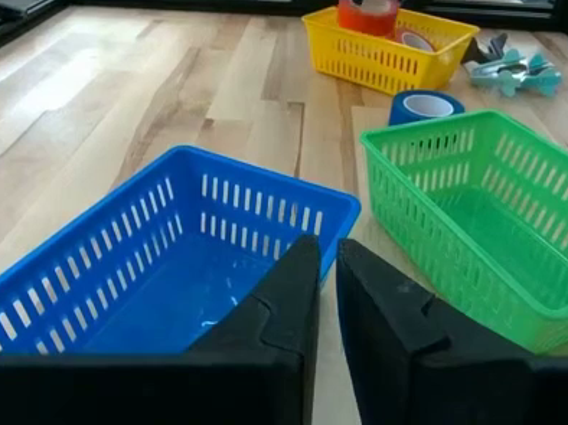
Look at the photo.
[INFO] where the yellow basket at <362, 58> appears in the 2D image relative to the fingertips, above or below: above
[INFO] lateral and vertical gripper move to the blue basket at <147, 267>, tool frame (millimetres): left by 88; down by 82
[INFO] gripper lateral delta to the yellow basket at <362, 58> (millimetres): right by 70
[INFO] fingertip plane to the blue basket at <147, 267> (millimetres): 133
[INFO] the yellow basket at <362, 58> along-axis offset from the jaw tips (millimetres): 406
